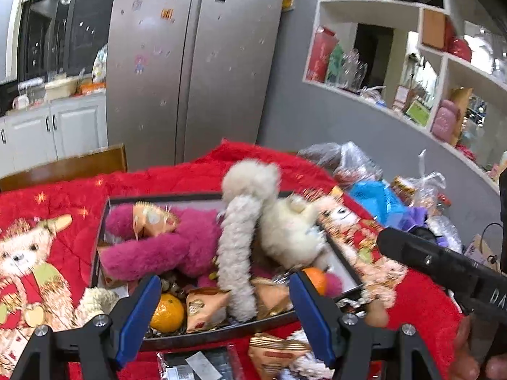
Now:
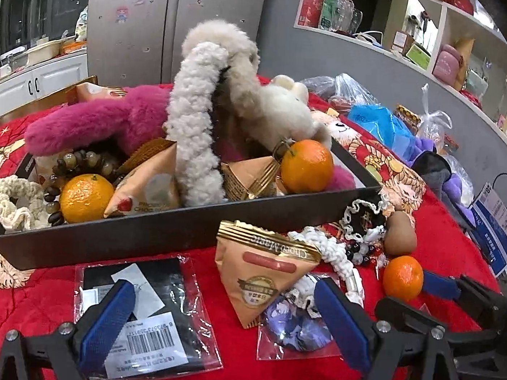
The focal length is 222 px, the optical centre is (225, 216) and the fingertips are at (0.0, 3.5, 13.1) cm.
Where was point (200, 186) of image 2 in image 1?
[241, 308]
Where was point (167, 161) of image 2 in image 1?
[224, 301]
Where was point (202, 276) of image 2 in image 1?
[241, 357]
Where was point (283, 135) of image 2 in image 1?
[295, 263]
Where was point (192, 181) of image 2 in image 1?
[236, 305]
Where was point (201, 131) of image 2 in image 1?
[243, 274]
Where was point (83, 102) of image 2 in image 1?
[151, 238]
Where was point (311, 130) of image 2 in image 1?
[316, 254]
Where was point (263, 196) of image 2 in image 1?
[279, 313]
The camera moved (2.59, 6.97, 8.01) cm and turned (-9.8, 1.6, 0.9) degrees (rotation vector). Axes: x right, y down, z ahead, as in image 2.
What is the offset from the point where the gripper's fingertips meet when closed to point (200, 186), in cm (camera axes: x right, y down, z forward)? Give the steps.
Same point in image 1: (241, 308)
Lens distortion: too large to triangulate
Depth by eye ≈ 12.9 cm
Right of the camera = (x - centre x) · depth / focal length = (200 - 225) · 12.9 / 222 = -1.5 cm
Down from the camera = (y - centre y) · depth / focal length = (186 - 216) · 12.9 / 222 = -1.7 cm
Offset = (right, down, depth) - fingertips = (-1.5, -1.7, 12.9) - (0.0, 3.5, 13.1) = (-1.5, -5.2, -0.2) cm
Between the fingers? no
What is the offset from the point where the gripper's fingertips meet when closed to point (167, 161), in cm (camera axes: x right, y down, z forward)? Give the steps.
Same point in image 1: (224, 301)
Lens distortion: too large to triangulate
Depth by eye ≈ 11.1 cm
Right of the camera ≈ -3.1 cm
Down from the camera ≈ -2.9 cm
Offset = (right, down, depth) - fingertips = (-3.1, -2.9, 11.1) - (0.0, 3.5, 13.1) = (-3.1, -6.4, -2.0) cm
Between the fingers? no
